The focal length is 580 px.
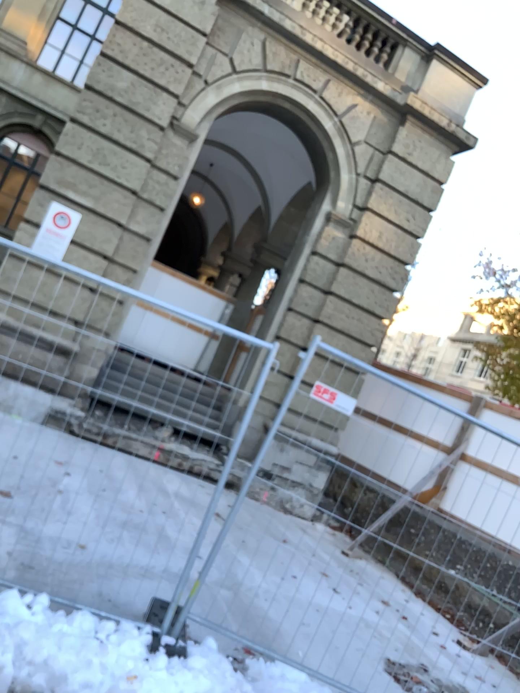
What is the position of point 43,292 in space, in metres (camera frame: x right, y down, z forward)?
(-1.22, -0.26, 3.30)

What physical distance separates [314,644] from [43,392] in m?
2.61

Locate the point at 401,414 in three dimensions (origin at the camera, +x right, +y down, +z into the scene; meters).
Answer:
(0.86, 0.46, 3.56)

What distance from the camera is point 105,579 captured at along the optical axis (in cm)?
414

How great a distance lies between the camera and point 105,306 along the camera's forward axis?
3.34 meters

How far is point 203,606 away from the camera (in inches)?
165

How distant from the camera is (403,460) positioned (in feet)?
11.7

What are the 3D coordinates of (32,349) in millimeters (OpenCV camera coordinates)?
(-1285, 57, 3309)

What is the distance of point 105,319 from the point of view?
335 cm

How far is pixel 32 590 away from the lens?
3.79 m

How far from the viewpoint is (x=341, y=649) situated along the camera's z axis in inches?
157

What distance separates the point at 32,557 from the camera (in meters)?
4.01

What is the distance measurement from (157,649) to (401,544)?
154 centimetres

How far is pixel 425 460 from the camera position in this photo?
3.53 metres
